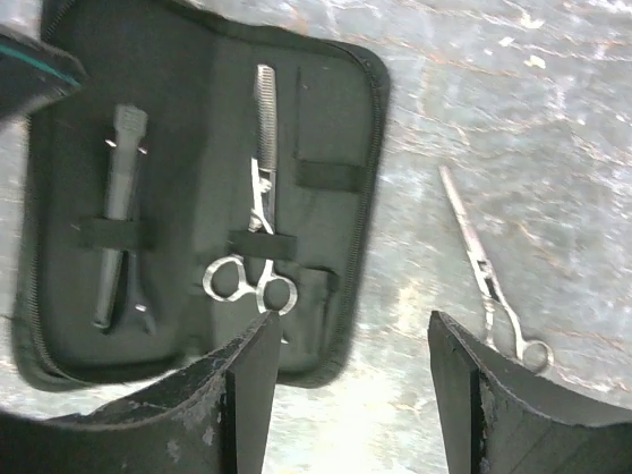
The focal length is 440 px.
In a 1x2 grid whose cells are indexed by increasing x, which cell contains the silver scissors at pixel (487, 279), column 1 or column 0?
column 1
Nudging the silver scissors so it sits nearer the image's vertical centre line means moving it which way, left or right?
left
